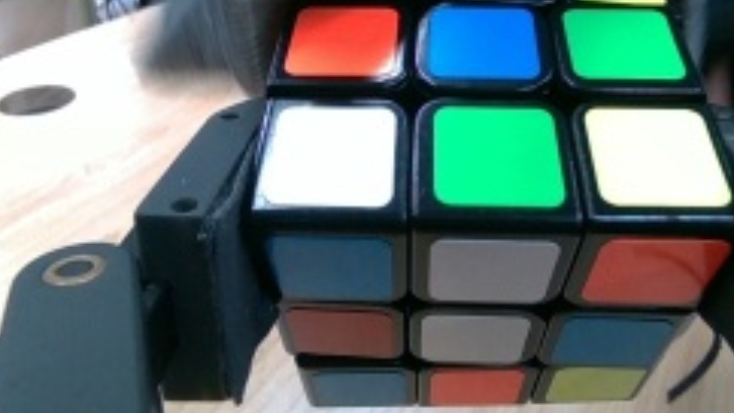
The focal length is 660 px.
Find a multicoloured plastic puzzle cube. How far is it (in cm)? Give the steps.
Location: (492, 204)
Endpoints: (259, 171), (729, 171)
Span in pixels = 729 − 259 = 470 px
Actual span ≈ 5.9 cm
Distance = focal length × actual span / span in pixels = 660 × 5.9 / 470 = 8.3 cm
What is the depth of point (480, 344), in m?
0.095
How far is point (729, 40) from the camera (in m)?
0.154
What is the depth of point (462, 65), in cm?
9.1
